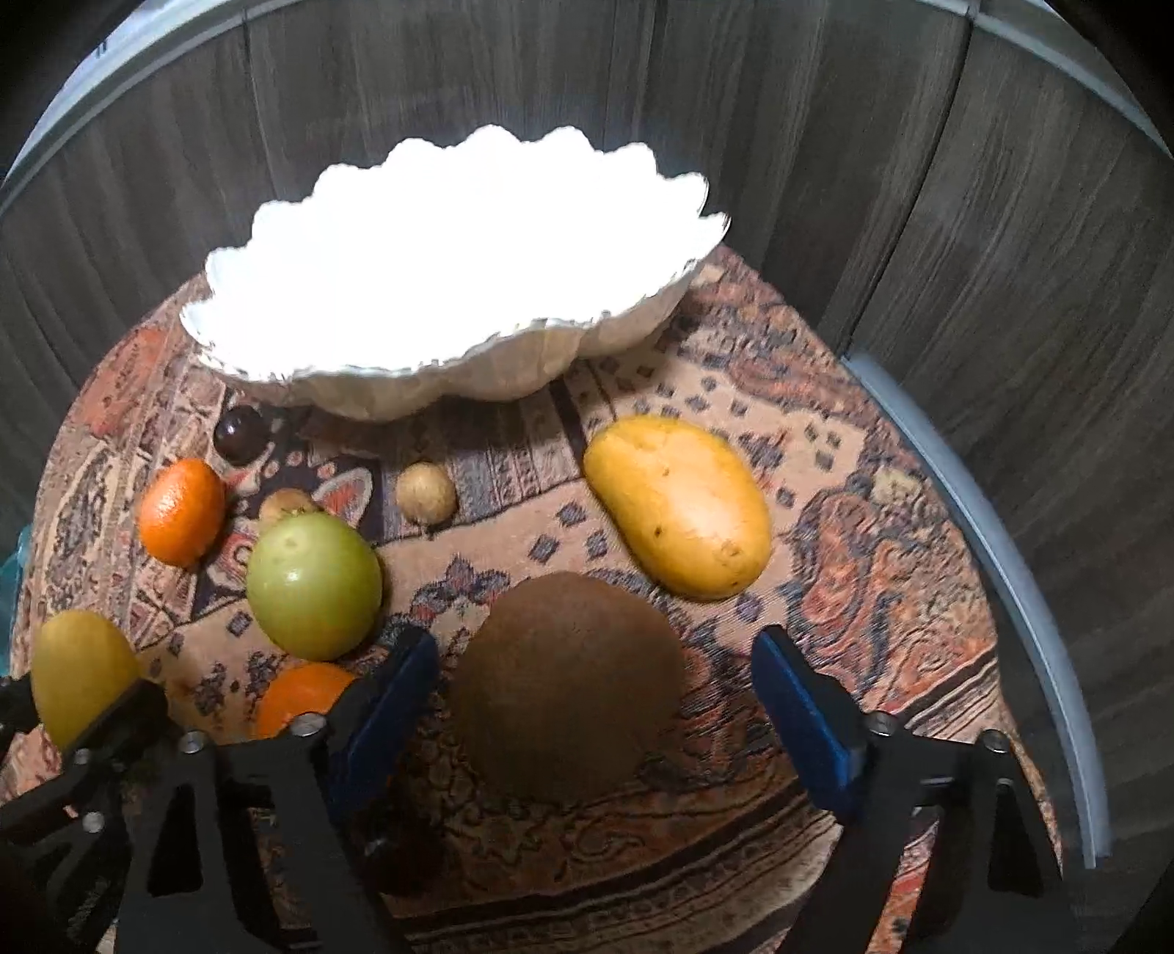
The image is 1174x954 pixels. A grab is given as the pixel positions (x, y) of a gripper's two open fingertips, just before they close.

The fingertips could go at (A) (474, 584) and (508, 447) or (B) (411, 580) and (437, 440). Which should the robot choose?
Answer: B

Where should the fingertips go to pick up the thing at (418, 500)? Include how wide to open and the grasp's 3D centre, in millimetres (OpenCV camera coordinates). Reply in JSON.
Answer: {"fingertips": [[380, 530], [480, 477]], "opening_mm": 43, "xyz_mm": [-61, -1, 162]}

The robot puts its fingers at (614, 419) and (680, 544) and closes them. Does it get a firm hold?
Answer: No

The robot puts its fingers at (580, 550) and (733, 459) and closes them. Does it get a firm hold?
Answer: Yes

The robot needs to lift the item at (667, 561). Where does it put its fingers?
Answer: [[566, 547], [755, 470]]

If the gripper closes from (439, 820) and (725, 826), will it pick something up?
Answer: No

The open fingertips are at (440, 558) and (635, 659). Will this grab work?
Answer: No

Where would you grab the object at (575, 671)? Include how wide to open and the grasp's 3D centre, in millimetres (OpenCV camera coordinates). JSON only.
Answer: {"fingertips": [[425, 726], [705, 659]], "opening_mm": 85, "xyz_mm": [-8, 55, 120]}

